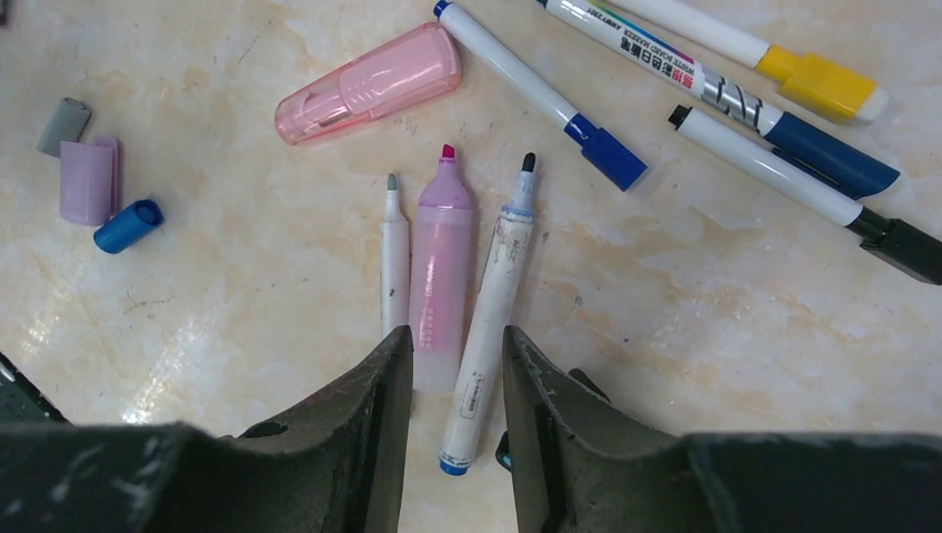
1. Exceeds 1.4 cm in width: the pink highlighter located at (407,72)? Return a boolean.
True
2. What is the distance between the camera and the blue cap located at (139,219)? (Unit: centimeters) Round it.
Approx. 23 cm
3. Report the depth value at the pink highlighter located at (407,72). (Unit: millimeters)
Approx. 189 mm
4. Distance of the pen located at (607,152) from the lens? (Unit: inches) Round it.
Approx. 7 in
